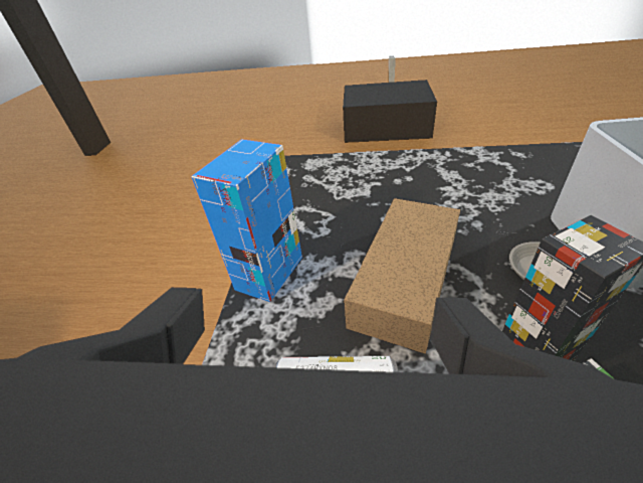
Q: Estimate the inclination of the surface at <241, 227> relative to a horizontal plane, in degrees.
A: Approx. 90°
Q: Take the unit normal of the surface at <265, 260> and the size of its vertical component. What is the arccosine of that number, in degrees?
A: Approx. 90°
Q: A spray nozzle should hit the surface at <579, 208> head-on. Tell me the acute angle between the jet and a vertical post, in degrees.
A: Approx. 90°
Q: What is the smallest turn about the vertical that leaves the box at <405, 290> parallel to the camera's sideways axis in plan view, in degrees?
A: Approx. 66°
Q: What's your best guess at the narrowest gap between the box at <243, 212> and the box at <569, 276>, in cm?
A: Approx. 26.5 cm
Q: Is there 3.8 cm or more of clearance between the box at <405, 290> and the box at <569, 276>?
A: Yes
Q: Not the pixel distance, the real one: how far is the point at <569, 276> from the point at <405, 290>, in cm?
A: Approx. 15.6 cm
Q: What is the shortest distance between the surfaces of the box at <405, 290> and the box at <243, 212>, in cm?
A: Approx. 10.5 cm
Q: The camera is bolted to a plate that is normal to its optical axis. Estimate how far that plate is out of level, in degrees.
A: Approx. 49°
